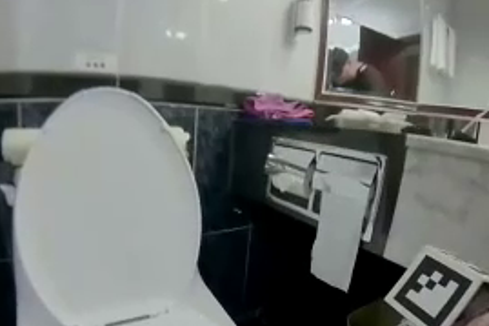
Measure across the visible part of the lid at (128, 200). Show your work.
Physical span ~ 35.0 cm
Opposite edges: (16, 227), (195, 185)
Span in the image = sqrt((195 - 16)**2 + (227 - 185)**2) = 184 px
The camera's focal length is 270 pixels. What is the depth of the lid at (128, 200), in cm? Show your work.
Distance from the camera = focal length * physical span / span in the image = 270 * 35.0 / 184 = 51.4 cm
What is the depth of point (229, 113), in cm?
83.2
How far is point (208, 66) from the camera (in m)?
0.754
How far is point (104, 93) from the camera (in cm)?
48.0
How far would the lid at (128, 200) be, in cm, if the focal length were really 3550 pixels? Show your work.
Distance from the camera = focal length * physical span / span in the image = 3550 * 35.0 / 184 = 675.3 cm
